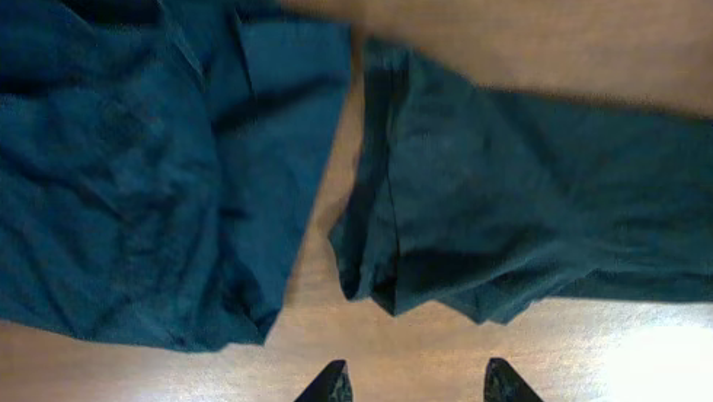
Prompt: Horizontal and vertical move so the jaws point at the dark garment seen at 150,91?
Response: Move 6.1 inches left and 0.7 inches up.

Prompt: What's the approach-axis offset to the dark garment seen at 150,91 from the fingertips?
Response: Still 8.0 inches.

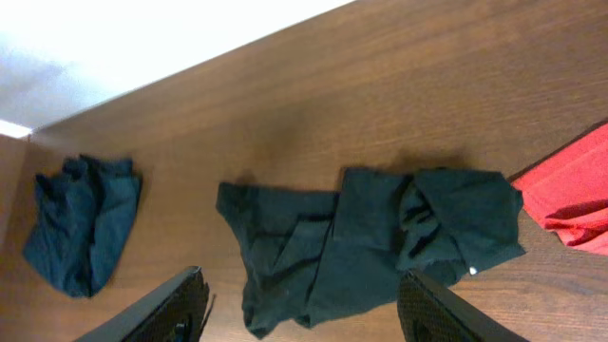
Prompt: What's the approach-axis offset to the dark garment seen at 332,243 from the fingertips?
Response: Still 8.9 inches.

